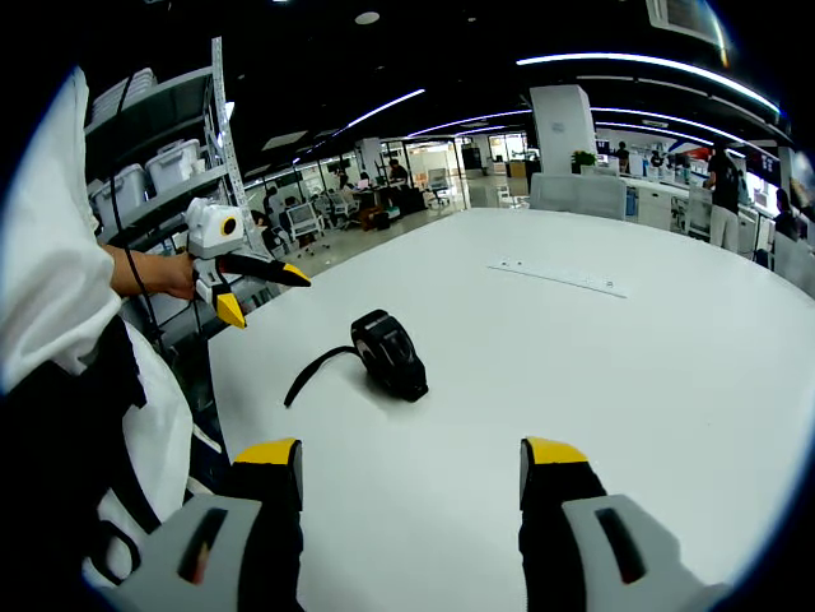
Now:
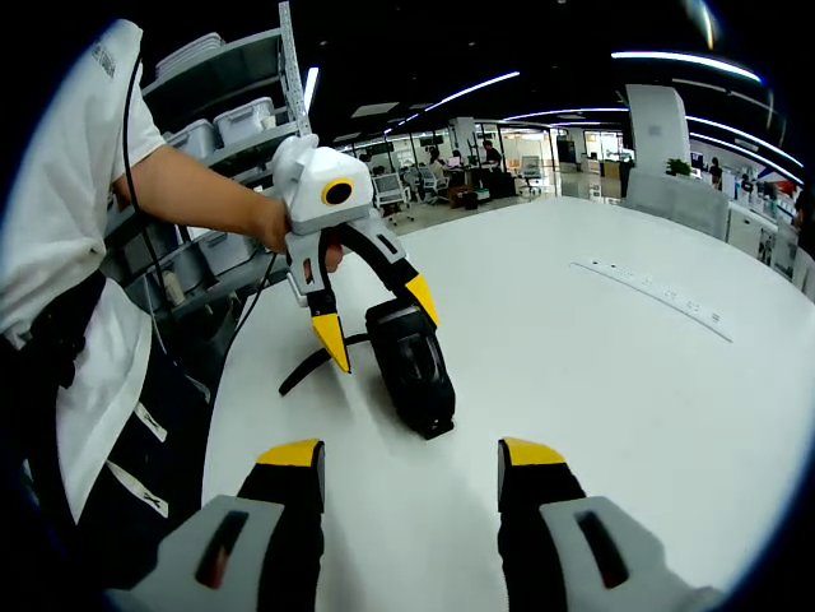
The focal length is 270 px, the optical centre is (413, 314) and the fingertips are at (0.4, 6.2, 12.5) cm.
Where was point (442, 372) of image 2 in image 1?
[414, 354]
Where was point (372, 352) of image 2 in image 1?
[356, 357]
